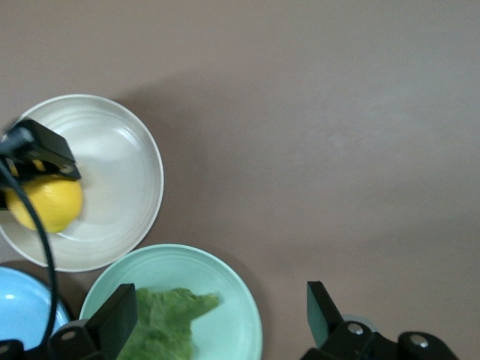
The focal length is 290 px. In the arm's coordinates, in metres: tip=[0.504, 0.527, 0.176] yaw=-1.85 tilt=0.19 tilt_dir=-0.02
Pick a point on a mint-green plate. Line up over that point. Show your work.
Mint-green plate: at (227, 333)
Going straight down, the gripper lands at: (238, 244)
Gap right in the image ~ -0.012 m
Gap up in the image ~ -0.092 m
Image right, in the arm's axes = (cos(yaw), sin(yaw)) = (cos(-1.85), sin(-1.85)) = (-0.276, -0.961)
Image up, in the arm's axes = (-sin(yaw), cos(yaw)) = (0.961, -0.276)
Move = gap right * image right + gap up * image up = -0.012 * (-0.276, -0.961) + (-0.092) * (0.961, -0.276) = (-0.085, 0.037) m
New position = tip + move = (0.504, 0.527) + (-0.085, 0.037) = (0.419, 0.564) m
Distance to move = sqrt((-0.085)**2 + 0.037**2) = 0.093 m
Already lined up (within 0.02 m)? 0.093 >= 0.02, so no
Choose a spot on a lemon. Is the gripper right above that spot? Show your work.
Lemon: at (55, 198)
Going straight down, the gripper lands at: (238, 244)
Gap right in the image ~ -0.185 m
Gap up in the image ~ 0.054 m
Image right, in the arm's axes = (cos(yaw), sin(yaw)) = (cos(-1.85), sin(-1.85)) = (-0.276, -0.961)
Image up, in the arm's axes = (-sin(yaw), cos(yaw)) = (0.961, -0.276)
Move = gap right * image right + gap up * image up = -0.185 * (-0.276, -0.961) + 0.054 * (0.961, -0.276) = (0.103, 0.163) m
New position = tip + move = (0.504, 0.527) + (0.103, 0.163) = (0.607, 0.690) m
Distance to move = sqrt(0.103**2 + 0.163**2) = 0.193 m
Lined up (within 0.02 m)? 0.193 >= 0.02, so no
